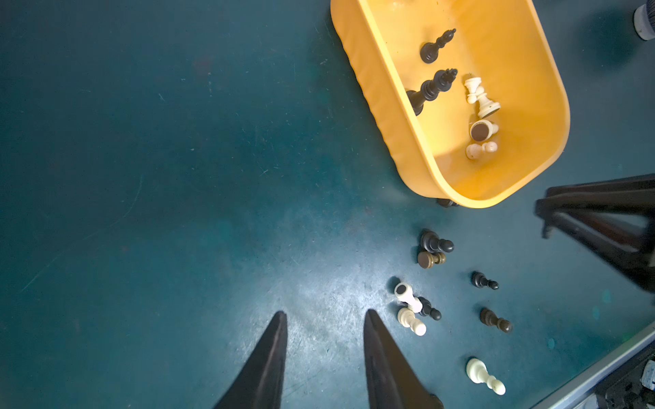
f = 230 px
Find out if point 127,351 is farther than 10 cm from the camera
A) No B) Yes
B) Yes

What's the depth of point 329,31 in this frame?
A) 49 cm B) 22 cm
B) 22 cm

please estimate depth for point 538,282
A) 105 cm B) 28 cm C) 54 cm D) 14 cm
B) 28 cm

